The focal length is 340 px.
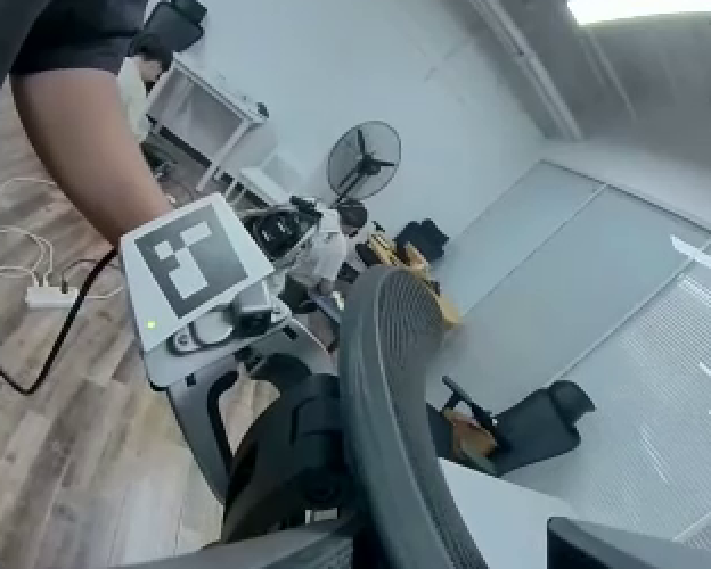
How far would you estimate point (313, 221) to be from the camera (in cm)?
153.2

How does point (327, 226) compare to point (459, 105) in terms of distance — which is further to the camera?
point (459, 105)

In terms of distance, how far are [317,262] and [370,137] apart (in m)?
1.703

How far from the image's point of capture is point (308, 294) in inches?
72.28

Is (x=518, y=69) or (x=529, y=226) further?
(x=518, y=69)

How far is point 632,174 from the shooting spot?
1.926 meters

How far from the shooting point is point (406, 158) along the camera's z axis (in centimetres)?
307.2

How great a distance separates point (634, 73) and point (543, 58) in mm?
835

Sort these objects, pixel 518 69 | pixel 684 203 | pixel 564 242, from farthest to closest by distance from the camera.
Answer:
pixel 518 69 > pixel 564 242 > pixel 684 203

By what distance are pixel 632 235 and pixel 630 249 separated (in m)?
0.108

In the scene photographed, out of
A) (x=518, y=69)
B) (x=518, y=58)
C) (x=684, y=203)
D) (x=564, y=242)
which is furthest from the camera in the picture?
(x=518, y=69)

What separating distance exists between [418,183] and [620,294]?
81.13 inches

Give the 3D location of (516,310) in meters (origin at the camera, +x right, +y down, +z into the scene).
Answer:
(1.028, 0.144, 2.087)

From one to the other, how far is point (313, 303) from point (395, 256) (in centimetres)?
82.2

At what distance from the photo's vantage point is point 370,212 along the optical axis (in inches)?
127.32

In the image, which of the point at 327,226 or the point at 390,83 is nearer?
the point at 327,226

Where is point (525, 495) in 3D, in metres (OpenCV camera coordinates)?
(0.544, 0.707, 0.922)

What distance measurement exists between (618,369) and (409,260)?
1569 millimetres

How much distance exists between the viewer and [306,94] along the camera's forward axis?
2.871 metres

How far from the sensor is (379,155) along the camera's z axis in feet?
9.597

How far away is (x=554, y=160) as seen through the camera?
2723 millimetres

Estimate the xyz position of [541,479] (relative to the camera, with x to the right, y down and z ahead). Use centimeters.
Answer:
(84.6, 91.6, 129.7)

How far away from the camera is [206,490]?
1.040 metres
